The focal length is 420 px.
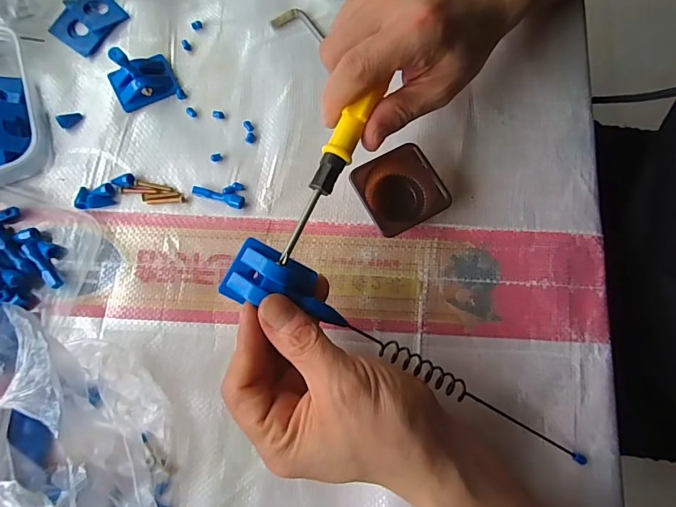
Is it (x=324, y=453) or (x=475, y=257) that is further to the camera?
(x=475, y=257)

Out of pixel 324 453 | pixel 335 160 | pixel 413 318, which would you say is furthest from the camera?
pixel 413 318

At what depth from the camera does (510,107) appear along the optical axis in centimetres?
31.1

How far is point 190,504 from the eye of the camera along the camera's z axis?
0.909 ft

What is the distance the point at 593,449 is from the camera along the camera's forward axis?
26.8cm

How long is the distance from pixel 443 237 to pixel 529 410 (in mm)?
124

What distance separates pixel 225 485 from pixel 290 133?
24.1cm

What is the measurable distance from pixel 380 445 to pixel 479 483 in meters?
0.059

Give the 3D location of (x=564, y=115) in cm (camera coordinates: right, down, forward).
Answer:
(17.2, -10.5, 30.6)

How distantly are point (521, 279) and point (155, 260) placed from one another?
0.832 feet

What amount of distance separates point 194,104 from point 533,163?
26.1 cm

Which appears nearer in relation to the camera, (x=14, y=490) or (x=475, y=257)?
(x=14, y=490)

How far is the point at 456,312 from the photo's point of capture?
0.936ft

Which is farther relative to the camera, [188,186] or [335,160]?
[188,186]

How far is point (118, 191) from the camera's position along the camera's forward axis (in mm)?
310

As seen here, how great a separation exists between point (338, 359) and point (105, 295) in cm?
18.7

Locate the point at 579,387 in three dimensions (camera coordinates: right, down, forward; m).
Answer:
(0.158, 0.087, 0.273)

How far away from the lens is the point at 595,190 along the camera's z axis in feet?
0.967

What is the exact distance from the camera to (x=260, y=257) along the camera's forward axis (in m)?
0.222

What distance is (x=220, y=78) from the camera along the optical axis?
326 millimetres

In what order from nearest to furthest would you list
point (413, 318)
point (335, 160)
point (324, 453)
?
point (324, 453) → point (335, 160) → point (413, 318)

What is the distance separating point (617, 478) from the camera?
0.268 meters

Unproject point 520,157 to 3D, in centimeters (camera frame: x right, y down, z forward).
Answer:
(13.7, -7.2, 30.4)
